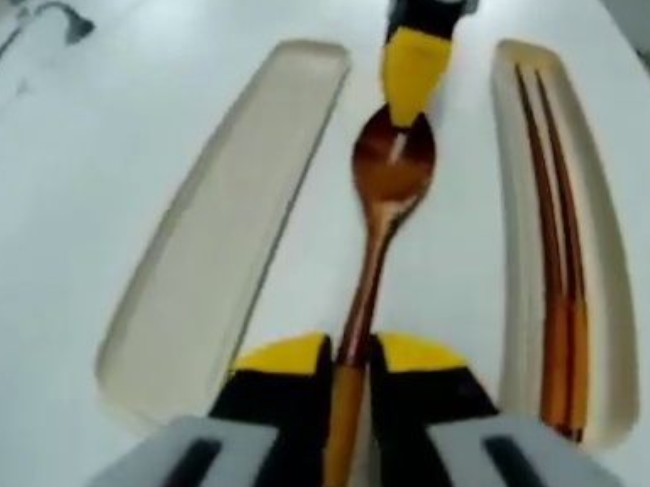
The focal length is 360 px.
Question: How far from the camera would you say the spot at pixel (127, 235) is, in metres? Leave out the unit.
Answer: 0.154

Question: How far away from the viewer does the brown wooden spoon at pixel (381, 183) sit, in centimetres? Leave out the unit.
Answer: 15.2

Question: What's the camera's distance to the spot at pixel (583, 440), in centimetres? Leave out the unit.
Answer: 9.7

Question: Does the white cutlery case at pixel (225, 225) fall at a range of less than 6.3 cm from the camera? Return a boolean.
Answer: false

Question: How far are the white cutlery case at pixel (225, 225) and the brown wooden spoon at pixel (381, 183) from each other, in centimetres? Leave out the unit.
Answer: 7.2

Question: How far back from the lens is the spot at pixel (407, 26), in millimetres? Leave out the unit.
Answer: 132

